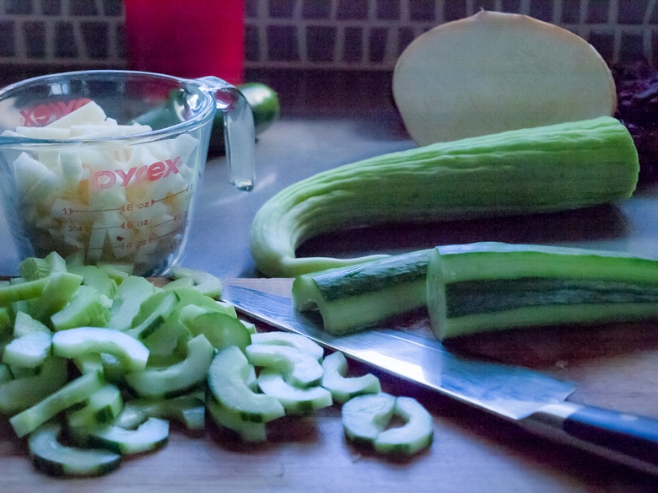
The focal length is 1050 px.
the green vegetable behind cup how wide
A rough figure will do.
47 mm.

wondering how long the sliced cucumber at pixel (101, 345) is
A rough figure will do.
42 mm.

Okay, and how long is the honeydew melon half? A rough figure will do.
145 mm.

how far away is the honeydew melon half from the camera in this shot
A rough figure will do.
697 mm.

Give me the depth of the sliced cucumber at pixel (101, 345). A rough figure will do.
455 mm.

